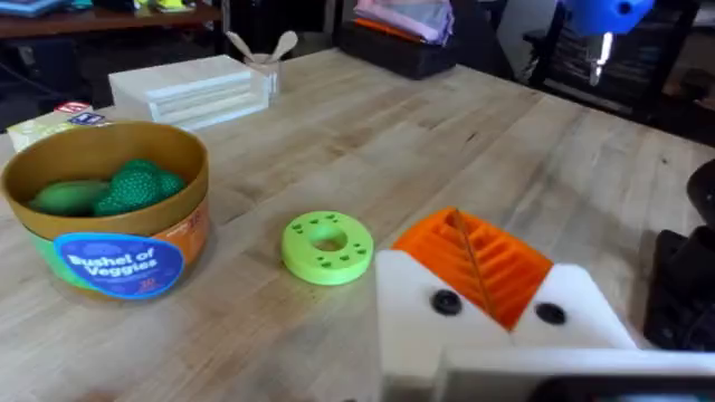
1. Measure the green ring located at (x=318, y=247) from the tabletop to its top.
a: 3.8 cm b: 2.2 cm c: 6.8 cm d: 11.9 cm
b
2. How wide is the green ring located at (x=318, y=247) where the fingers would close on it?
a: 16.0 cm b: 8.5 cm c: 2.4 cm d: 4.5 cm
b
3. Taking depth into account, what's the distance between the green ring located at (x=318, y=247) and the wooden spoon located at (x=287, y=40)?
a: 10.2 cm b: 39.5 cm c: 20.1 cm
b
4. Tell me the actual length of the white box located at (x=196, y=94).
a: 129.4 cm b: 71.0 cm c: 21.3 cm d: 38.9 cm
c
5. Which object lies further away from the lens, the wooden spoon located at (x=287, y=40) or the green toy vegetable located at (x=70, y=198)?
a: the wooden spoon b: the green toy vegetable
a
